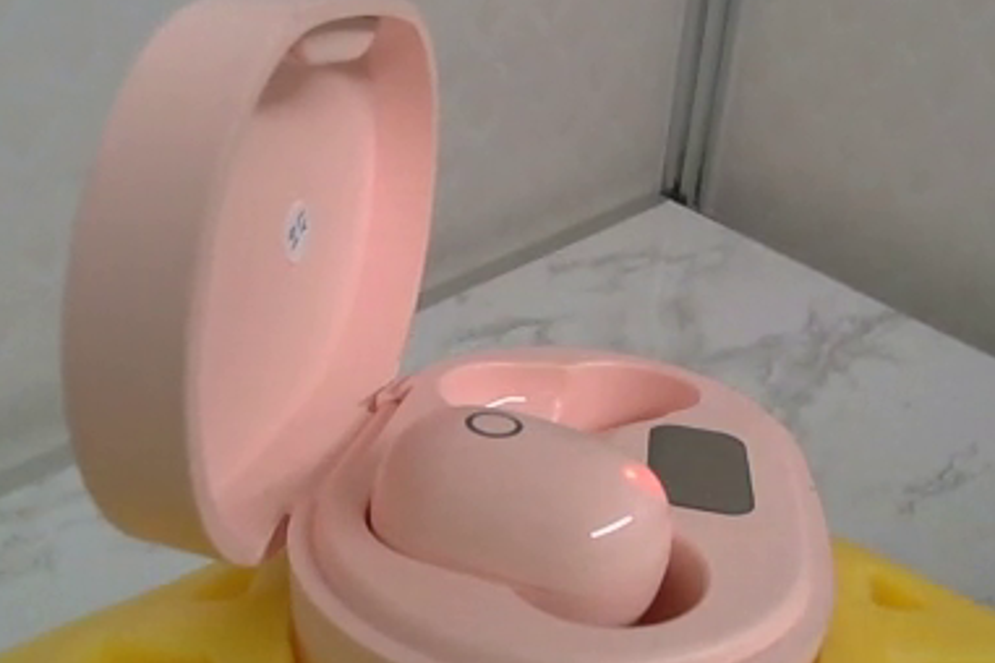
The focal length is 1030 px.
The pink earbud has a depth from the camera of 2.7 inches.
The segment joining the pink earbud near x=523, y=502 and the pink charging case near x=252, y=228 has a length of 1.2 inches.
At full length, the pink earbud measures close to 0.9 inches.
